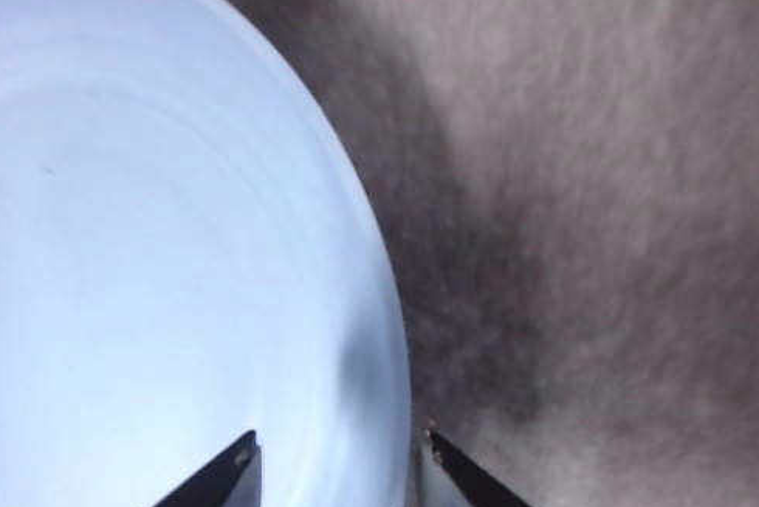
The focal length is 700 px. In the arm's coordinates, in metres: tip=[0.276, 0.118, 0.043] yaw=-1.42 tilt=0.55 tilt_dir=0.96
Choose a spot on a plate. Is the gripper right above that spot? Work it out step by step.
Plate: at (67, 286)
Going straight down, the gripper lands at: (393, 456)
Offset right in the image ≈ -0.087 m
Offset up in the image ≈ 0.036 m
Image right, in the arm's axes = (cos(yaw), sin(yaw)) = (cos(-1.42), sin(-1.42)) = (0.150, -0.989)
Image up, in the arm's axes = (-sin(yaw), cos(yaw)) = (0.989, 0.150)
Move = offset right × image right + offset up × image up = -0.087 × (0.150, -0.989) + 0.036 × (0.989, 0.150) = (0.023, 0.091) m
Target = tip + move = (0.276, 0.118) + (0.023, 0.091) = (0.299, 0.209) m
Length of the move = √(0.023² + 0.091²) = 0.094 m
Lined up (within 0.02 m)? 0.094 ≥ 0.02, so no
